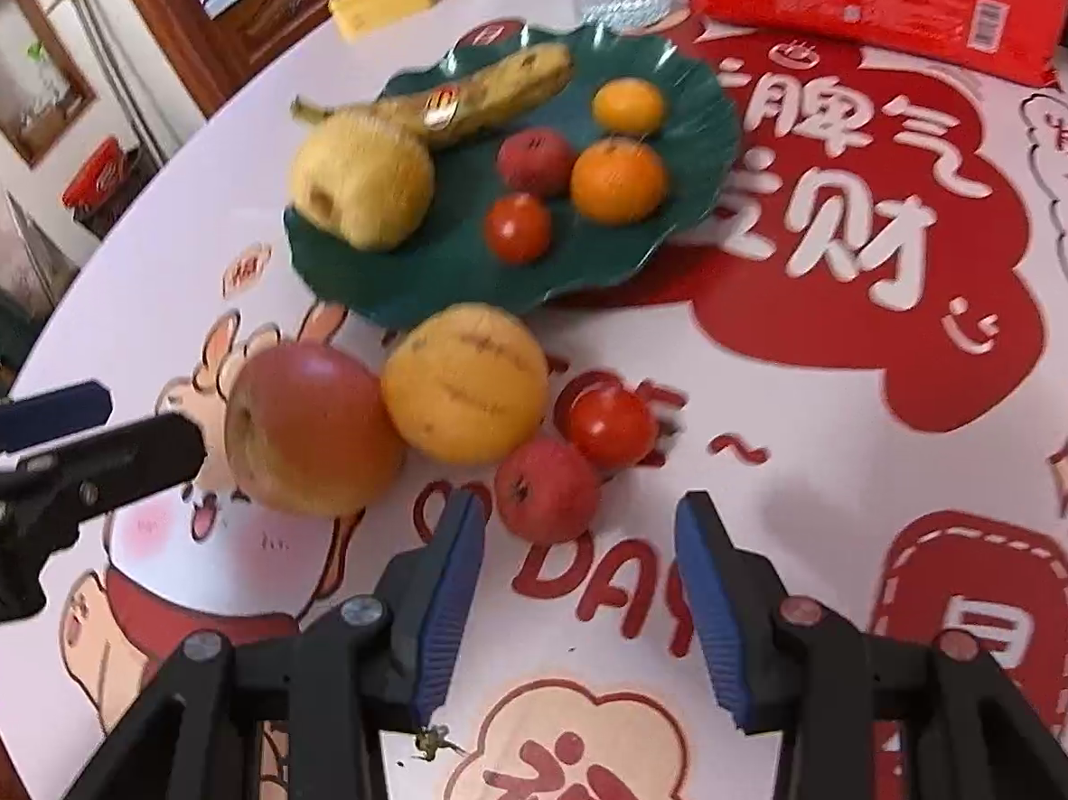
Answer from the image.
* **gripper opening for the tomato at pixel <519, 222>:** 2.9cm
* **width of the small red fruit at pixel <548, 491>:** 3.2cm
* **the tomato at pixel <519, 222> z-depth:** 22.2cm
* **the small red fruit at pixel <548, 491> or the dark green leaf-shaped plate in front:** the small red fruit
* **real distance the red apple at pixel <313, 442> to the dark green leaf-shaped plate at pixel <443, 267>:** 11.2cm
